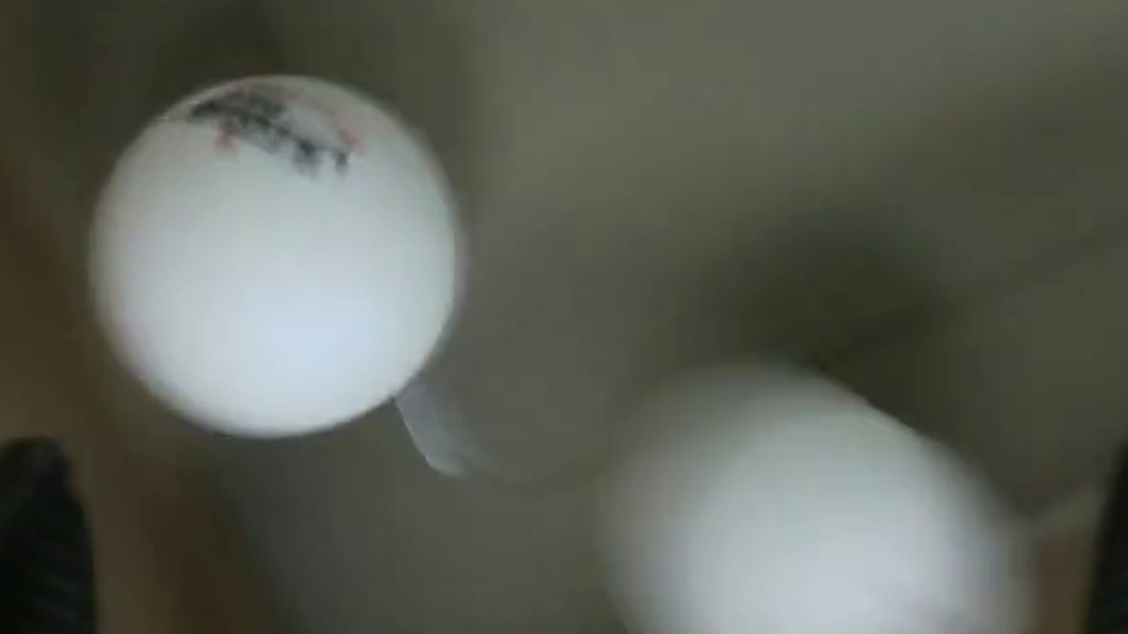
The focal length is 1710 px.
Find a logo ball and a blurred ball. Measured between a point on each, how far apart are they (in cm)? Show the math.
Logo ball: pixel (275, 254), depth ≈ 16.9 cm
Blurred ball: pixel (812, 563), depth ≈ 19.6 cm
Gap across the image ≈ 6.8 cm
Depth gap = 19.6 − 16.9 = 2.7 cm
Distance = √(gap across the image² + depth gap²) = √(6.8² + 2.7²) = 7.3 cm
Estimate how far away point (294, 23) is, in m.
0.208
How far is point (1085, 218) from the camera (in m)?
0.229
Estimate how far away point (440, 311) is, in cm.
18.5
